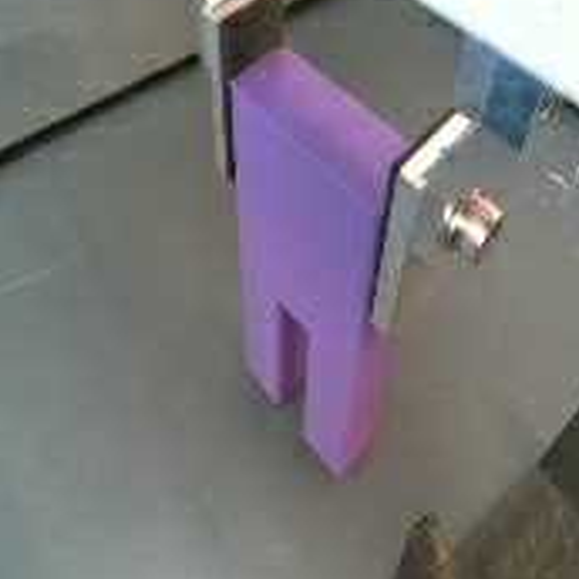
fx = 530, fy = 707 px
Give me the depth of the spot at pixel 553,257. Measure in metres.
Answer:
0.243 m
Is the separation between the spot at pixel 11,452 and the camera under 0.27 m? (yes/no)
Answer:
yes
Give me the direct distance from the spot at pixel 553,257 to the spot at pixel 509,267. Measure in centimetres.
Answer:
2.2 cm
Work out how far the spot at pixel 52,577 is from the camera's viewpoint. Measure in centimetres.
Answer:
17.6 cm
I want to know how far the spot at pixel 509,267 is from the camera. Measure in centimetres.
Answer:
24.1 cm
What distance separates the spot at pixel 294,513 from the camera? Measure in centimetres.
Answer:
18.6 cm
